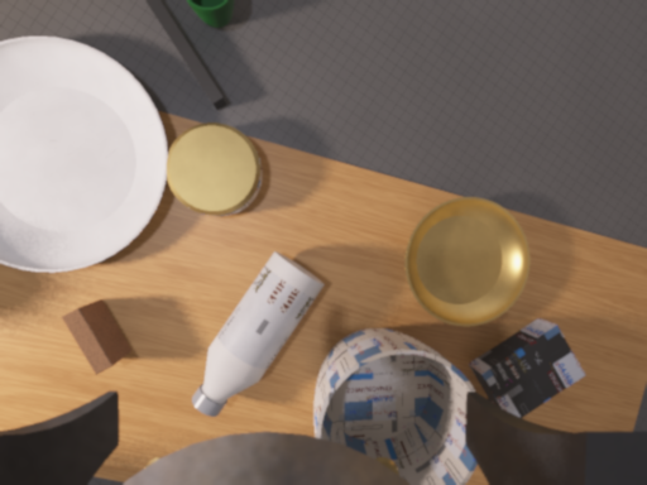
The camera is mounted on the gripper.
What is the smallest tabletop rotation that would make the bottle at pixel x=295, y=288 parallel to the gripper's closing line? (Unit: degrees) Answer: 56 deg.
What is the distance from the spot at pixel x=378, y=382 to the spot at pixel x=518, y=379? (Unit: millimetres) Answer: 140 millimeters.
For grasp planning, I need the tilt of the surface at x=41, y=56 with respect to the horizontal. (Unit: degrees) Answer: 32 deg.
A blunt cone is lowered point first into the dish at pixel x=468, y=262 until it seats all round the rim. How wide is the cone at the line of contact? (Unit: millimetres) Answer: 124 millimeters.
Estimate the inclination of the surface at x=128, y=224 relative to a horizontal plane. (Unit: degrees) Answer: 27 deg.
